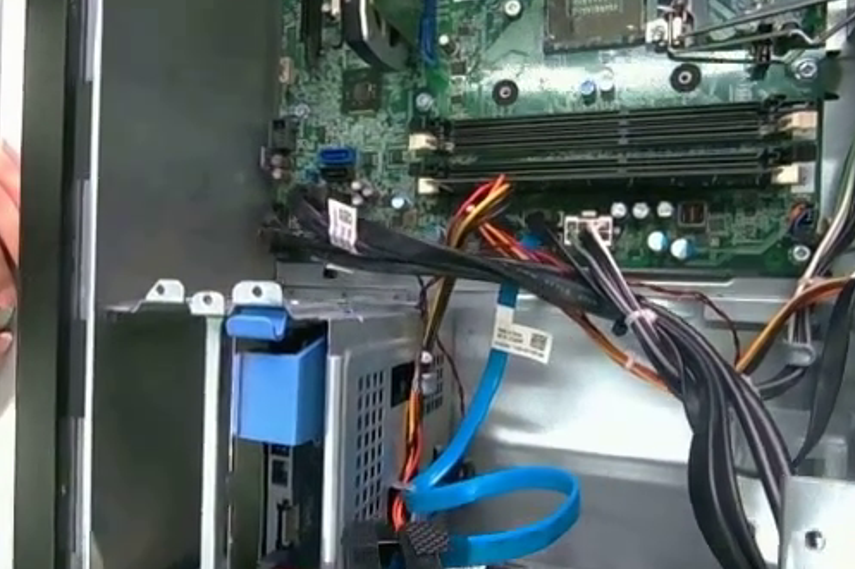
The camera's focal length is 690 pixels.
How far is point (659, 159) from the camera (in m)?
0.28
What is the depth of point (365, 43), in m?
0.27
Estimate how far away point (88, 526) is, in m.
0.22
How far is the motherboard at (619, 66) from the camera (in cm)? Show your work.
Physical size ≈ 24.5 cm
Edges: (282, 51), (828, 76)
Size in the image = sqrt((828 - 282)^2 + (76 - 51)^2) = 547 px
Depth = focal length * physical size / size in the image = 690 * 24.5 / 547 = 30.9 cm
